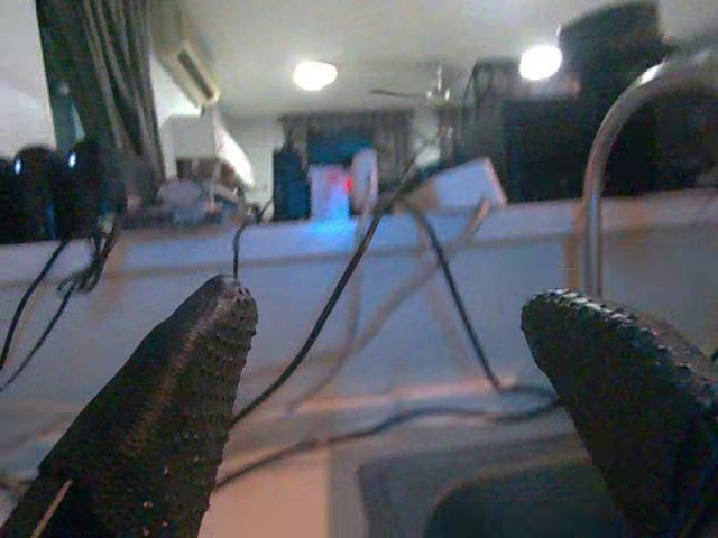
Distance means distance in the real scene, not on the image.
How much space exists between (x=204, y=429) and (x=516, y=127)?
1.996 ft

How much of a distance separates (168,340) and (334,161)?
0.467m

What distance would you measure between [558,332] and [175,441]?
0.073m

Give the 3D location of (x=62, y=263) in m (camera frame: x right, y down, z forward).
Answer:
(-0.286, -0.003, 0.431)

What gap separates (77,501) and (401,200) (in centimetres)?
45.2

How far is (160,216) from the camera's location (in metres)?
0.408

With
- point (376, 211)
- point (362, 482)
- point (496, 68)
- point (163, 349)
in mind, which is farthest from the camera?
point (496, 68)

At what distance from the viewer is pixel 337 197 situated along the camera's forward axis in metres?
0.521

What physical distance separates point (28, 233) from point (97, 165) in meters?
0.111

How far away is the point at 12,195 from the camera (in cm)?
49.8

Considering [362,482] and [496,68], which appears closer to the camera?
[362,482]

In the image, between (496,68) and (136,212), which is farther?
(496,68)

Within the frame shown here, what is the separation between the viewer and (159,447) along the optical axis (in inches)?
2.47

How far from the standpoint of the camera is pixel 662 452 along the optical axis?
64mm

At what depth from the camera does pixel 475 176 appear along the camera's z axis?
18.17 inches

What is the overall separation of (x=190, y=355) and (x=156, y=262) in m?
0.415

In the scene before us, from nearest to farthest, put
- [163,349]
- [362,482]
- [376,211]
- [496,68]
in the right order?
[163,349] → [362,482] → [376,211] → [496,68]

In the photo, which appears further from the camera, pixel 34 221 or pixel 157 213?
pixel 34 221

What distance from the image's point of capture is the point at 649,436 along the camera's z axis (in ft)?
0.218

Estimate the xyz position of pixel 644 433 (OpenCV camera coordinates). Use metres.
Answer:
(0.042, 0.025, 0.067)

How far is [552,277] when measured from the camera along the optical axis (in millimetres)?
502

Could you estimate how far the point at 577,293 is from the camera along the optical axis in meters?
0.091

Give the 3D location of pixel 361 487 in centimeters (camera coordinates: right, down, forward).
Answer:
(0.0, 19.2, 39.5)
